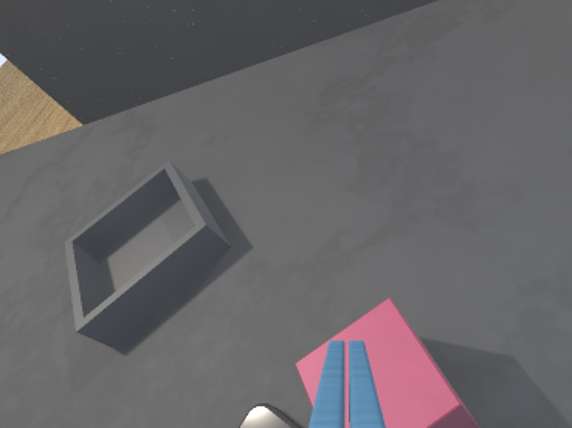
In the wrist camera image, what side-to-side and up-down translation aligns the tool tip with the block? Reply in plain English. Needs 0.8 inches to the right and 1.0 inches down to point at the block.
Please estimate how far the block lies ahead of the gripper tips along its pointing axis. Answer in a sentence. That'd be 0.5 inches.
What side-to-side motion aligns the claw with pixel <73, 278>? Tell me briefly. About 7.5 inches to the left, I think.
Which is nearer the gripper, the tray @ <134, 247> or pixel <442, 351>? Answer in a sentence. Pixel <442, 351>, it's closer.
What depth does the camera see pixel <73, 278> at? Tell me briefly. Roughly 11.7 inches from the viewpoint.
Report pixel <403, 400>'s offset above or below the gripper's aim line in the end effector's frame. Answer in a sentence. I'd say 1.1 inches down.
